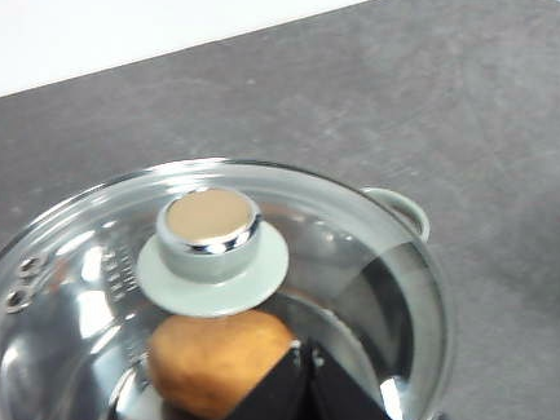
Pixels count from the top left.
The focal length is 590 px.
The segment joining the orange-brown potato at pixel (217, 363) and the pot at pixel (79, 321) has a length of 0.09 m.
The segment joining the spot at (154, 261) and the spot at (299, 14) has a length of 0.72 m.
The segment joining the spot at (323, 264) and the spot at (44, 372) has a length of 0.17 m.
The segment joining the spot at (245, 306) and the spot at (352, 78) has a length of 0.56 m.
